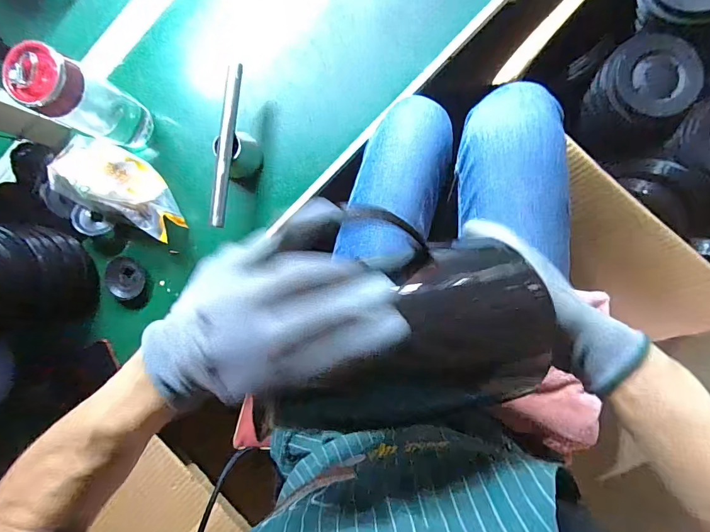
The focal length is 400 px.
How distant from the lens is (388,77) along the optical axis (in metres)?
0.535

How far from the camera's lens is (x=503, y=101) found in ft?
1.383

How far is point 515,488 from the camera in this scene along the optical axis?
0.266m

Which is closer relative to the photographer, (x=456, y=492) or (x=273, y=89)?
(x=456, y=492)

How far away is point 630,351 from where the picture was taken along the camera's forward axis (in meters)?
0.292

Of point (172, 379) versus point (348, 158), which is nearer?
point (172, 379)

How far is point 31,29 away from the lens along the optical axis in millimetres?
602

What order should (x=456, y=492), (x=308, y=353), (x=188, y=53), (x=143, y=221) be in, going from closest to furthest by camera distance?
(x=308, y=353) < (x=456, y=492) < (x=143, y=221) < (x=188, y=53)

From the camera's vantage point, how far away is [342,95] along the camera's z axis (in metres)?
0.544

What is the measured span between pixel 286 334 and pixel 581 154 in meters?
0.503

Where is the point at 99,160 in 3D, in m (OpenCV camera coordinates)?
(-0.356, -0.147, 0.536)

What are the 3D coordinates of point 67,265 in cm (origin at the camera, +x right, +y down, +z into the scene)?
(-40.1, -0.1, 53.7)

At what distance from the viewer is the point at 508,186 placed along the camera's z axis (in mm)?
414

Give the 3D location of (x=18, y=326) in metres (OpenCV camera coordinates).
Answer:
(-0.450, 0.081, 0.510)

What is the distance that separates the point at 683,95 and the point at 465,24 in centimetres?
30.3

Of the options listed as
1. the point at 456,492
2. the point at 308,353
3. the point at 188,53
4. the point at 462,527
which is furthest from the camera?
the point at 188,53

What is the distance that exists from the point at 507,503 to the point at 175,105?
0.626 m

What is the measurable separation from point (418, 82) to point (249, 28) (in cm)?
30.9

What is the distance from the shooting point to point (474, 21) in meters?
0.525

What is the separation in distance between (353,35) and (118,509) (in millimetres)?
683

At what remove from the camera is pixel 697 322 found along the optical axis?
0.555 metres

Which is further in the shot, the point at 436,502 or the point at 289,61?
the point at 289,61

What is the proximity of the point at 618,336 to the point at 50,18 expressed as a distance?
0.840 metres
